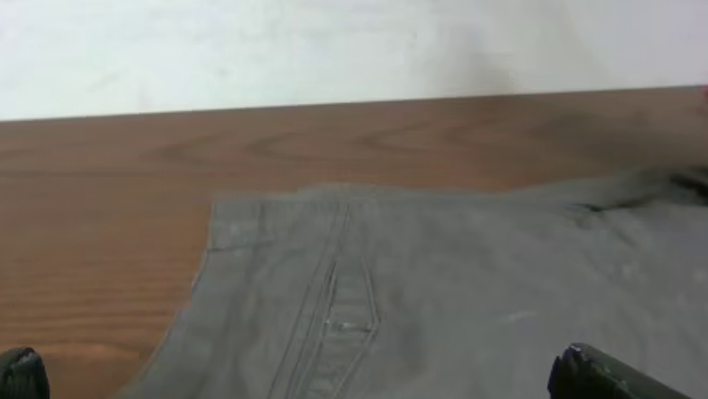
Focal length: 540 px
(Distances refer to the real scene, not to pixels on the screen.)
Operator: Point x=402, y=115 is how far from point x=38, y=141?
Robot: 38.7 centimetres
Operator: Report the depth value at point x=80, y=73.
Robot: 53.9 centimetres
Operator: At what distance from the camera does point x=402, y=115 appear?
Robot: 61.6 centimetres
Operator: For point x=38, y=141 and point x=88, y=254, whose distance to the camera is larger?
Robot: point x=38, y=141
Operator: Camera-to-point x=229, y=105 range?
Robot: 59.9 centimetres
